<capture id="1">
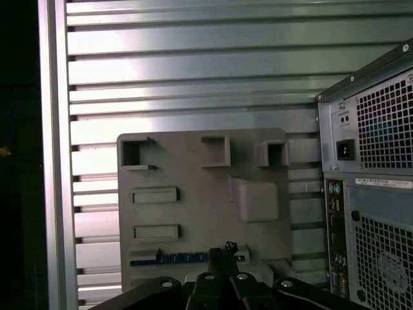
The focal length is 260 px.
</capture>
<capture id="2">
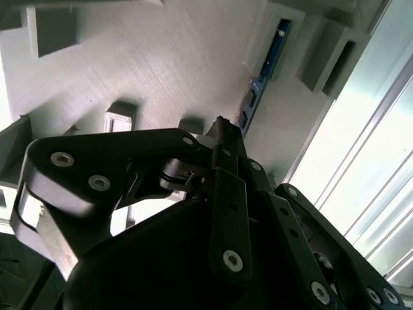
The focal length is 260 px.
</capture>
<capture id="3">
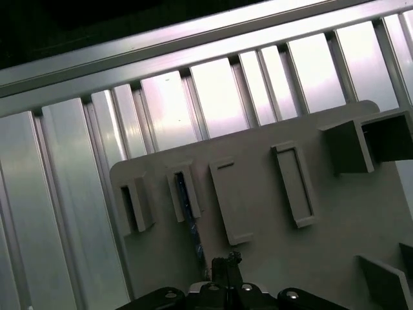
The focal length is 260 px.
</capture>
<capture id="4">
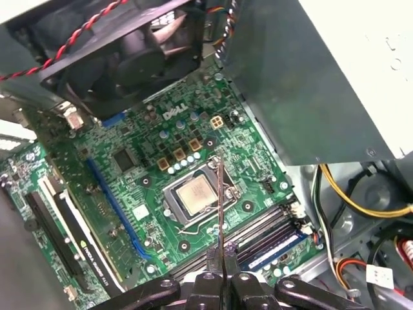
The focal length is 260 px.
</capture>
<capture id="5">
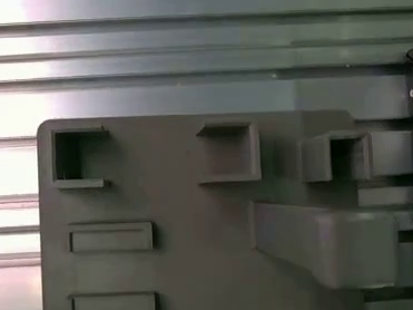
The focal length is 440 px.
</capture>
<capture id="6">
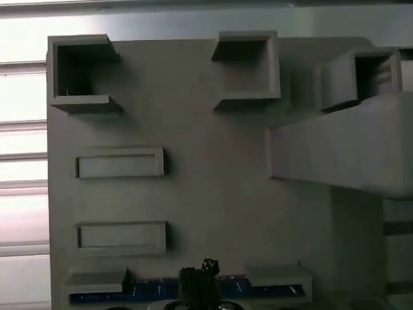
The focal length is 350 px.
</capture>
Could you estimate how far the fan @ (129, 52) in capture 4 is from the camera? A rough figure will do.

15 centimetres

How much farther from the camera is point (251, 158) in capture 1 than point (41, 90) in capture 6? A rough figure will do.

10 centimetres

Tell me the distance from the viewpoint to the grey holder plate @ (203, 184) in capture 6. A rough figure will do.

23 centimetres

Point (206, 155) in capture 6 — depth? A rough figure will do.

23 centimetres

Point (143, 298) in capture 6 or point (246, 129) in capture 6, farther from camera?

point (246, 129) in capture 6

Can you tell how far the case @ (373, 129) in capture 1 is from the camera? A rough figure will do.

25 centimetres

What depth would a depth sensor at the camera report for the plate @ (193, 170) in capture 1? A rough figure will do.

33 centimetres

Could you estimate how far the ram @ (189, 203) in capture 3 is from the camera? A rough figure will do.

16 centimetres

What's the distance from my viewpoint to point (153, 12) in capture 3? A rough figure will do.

98 centimetres

